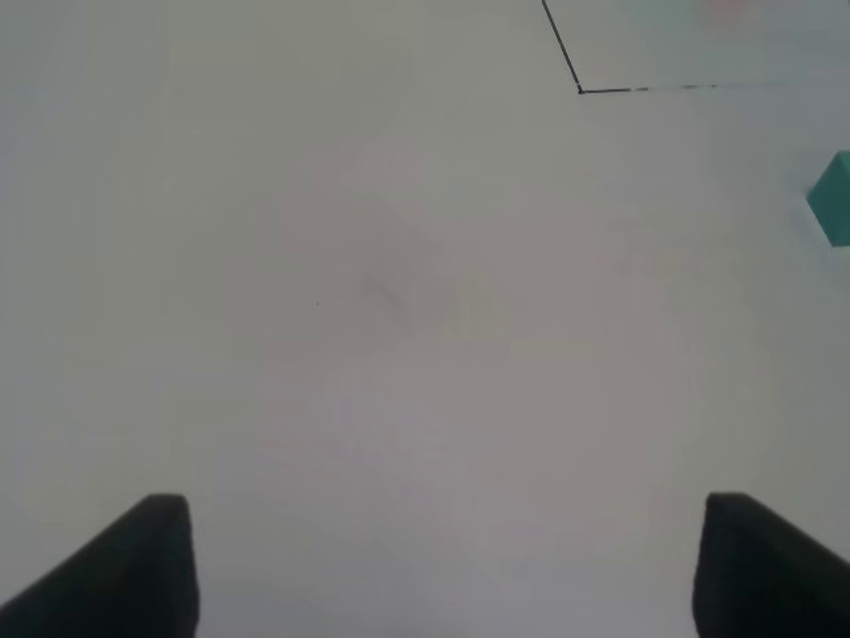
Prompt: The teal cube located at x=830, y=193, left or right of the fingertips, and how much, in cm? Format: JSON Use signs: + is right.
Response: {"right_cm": 23}

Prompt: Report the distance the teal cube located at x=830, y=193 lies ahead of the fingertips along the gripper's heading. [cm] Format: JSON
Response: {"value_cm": 35}

